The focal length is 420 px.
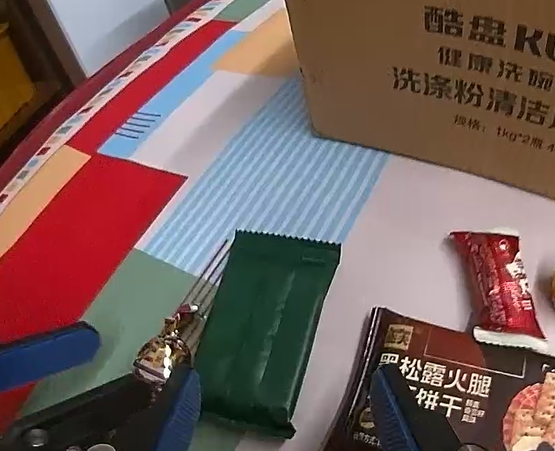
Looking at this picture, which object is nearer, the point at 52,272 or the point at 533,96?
the point at 533,96

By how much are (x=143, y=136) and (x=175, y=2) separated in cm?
55.9

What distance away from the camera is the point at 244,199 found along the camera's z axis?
228 millimetres

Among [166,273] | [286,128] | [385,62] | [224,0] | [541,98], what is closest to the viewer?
[541,98]

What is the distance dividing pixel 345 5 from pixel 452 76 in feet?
0.182

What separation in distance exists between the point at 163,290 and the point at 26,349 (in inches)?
3.15

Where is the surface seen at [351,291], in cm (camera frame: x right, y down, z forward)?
(3.3, 2.9, 18.0)

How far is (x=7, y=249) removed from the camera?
0.817 feet

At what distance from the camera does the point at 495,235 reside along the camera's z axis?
16.2cm

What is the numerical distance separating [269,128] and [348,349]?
153 mm

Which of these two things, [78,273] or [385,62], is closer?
[385,62]

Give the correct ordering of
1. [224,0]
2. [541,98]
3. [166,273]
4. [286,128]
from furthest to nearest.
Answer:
[224,0]
[286,128]
[166,273]
[541,98]

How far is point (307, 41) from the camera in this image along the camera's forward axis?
19.0cm

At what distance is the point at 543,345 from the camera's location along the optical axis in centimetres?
13.7

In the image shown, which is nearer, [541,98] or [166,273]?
[541,98]

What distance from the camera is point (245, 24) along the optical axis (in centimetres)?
38.1

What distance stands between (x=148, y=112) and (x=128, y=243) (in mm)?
131

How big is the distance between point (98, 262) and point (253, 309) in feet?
0.350

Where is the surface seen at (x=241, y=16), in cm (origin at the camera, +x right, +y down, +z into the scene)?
(-3.8, -21.8, 39.8)

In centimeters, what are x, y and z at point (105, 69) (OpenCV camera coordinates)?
(-17.7, -16.4, 38.8)

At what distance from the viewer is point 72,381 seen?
17.8cm

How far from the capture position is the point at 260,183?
0.234 meters

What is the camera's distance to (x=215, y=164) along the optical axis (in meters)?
0.252
